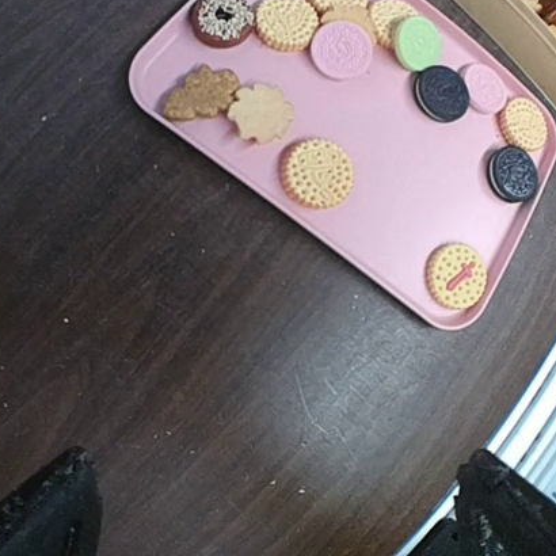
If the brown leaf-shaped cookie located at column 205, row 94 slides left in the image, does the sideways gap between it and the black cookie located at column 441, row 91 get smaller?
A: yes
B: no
B
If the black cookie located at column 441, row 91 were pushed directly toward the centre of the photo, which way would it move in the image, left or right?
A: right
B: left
B
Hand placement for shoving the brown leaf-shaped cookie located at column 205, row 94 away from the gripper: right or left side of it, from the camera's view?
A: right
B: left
A
